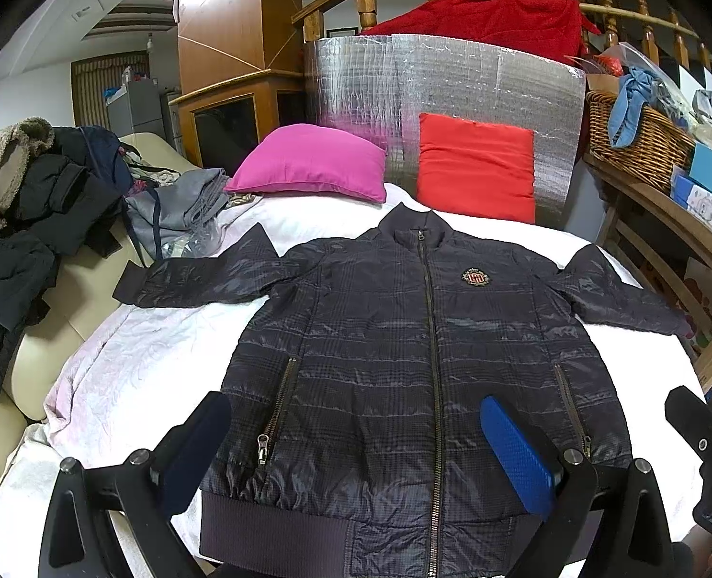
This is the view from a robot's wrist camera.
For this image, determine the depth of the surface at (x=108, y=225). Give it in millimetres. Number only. 468
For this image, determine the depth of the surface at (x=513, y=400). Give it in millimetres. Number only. 276
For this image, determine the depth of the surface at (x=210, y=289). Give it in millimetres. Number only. 451
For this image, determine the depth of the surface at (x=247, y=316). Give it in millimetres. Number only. 447
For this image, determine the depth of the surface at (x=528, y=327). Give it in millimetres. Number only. 368
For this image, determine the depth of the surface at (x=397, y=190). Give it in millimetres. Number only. 769
